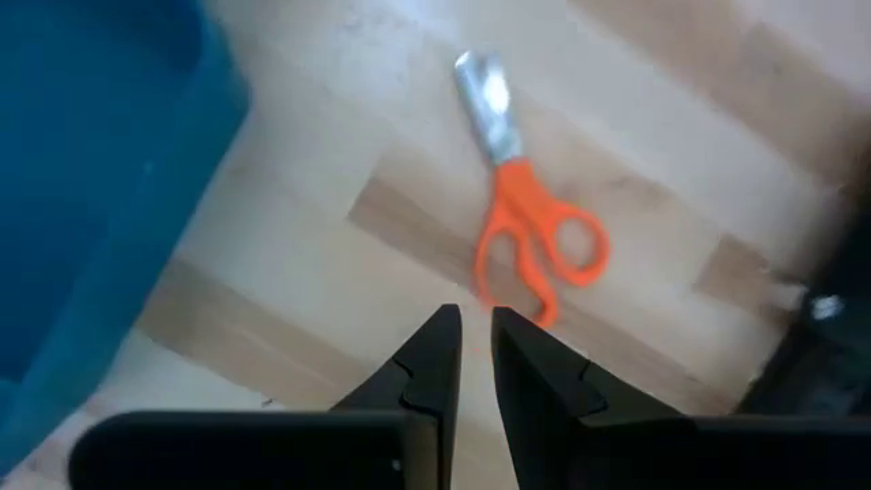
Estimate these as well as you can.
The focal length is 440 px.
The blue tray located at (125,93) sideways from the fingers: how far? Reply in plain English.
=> Probably 138 millimeters to the left.
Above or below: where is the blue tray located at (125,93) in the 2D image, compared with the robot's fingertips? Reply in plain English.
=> In the 2D image, the blue tray located at (125,93) is above the robot's fingertips.
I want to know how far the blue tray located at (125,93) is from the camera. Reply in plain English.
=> Roughly 180 millimeters.
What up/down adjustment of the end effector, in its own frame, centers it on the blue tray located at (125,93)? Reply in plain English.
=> Estimate: 52 millimeters up.
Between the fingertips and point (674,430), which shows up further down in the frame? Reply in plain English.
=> In the frame, point (674,430) appears further down.
